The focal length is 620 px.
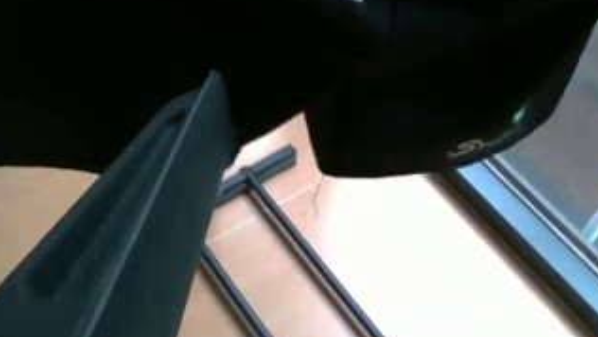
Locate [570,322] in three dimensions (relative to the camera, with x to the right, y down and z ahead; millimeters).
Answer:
(510, 294, 1097)

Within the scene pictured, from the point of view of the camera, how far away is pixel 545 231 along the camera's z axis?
46.45 inches

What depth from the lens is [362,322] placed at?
3.597 ft

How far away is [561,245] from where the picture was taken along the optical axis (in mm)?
1162

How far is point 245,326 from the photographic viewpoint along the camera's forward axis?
1.108 meters

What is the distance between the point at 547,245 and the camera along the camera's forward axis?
1160 millimetres

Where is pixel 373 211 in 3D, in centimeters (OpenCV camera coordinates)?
(15.2, 8.6, 123.2)

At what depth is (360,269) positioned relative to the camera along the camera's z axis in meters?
1.161

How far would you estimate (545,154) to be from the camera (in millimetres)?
1257

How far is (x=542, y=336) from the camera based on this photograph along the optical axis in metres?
1.084

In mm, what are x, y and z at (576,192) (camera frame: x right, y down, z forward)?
(584, 53, 1218)

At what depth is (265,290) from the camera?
1.144 m
